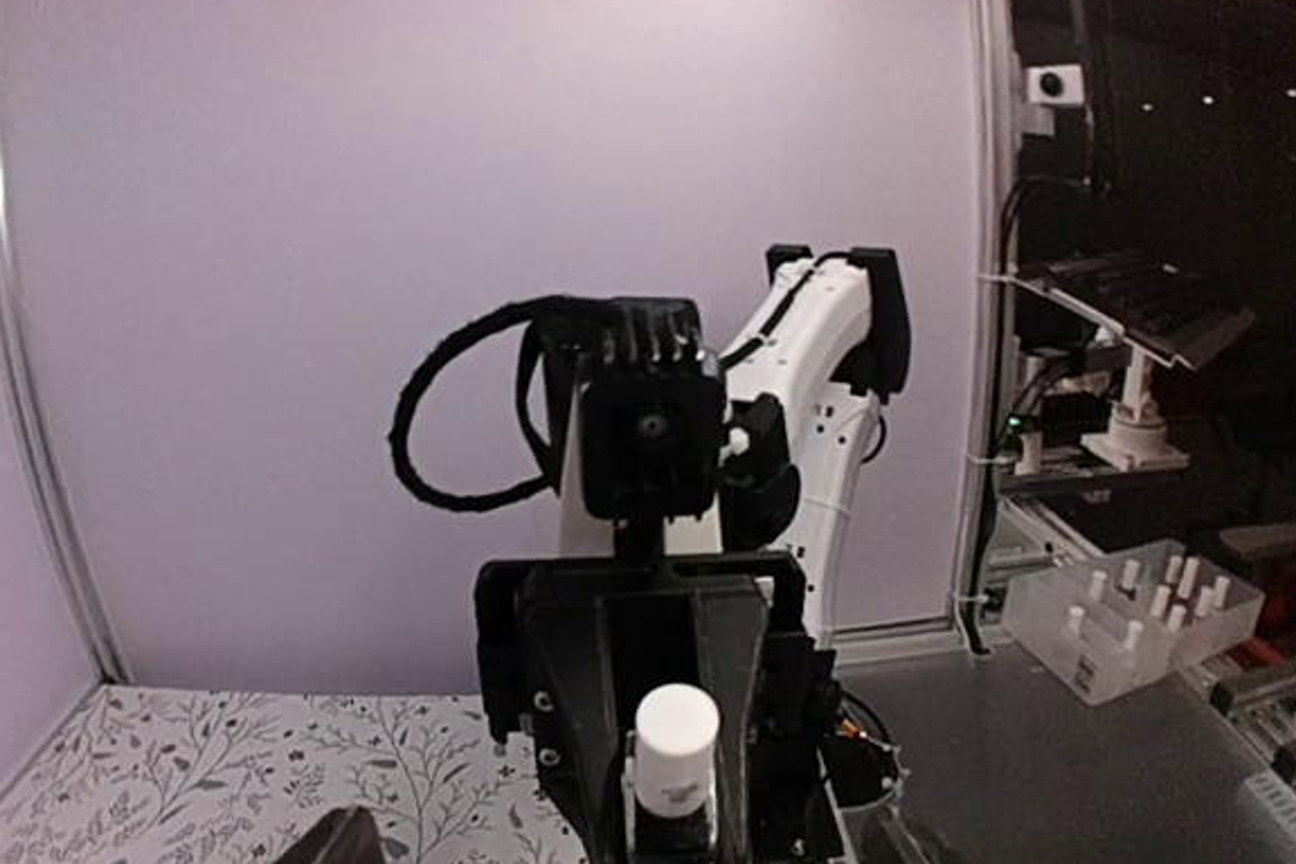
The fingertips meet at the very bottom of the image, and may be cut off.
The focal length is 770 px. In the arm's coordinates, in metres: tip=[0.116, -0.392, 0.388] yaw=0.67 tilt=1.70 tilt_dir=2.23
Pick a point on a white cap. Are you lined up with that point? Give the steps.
White cap: at (678, 721)
Spot straight below the gripper: below the image
Error right in the image ≈ 0.011 m
Error up in the image ≈ 0.043 m
Image right, in the arm's axes = (cos(yaw), sin(yaw)) = (cos(0.67), sin(0.67)) = (0.784, 0.621)
Image up, in the arm's axes = (-sin(yaw), cos(yaw)) = (-0.621, 0.784)
Move = error right × image right + error up × image up = 0.011 × (0.784, 0.621) + 0.043 × (-0.621, 0.784) = (-0.018, 0.041) m
New position = tip + move = (0.116, -0.392) + (-0.018, 0.041) = (0.098, -0.351) m
Distance to move = √((-0.018)² + 0.041²) = 0.045 m
Lined up (within 0.02 m)? 0.045 ≥ 0.02, so no
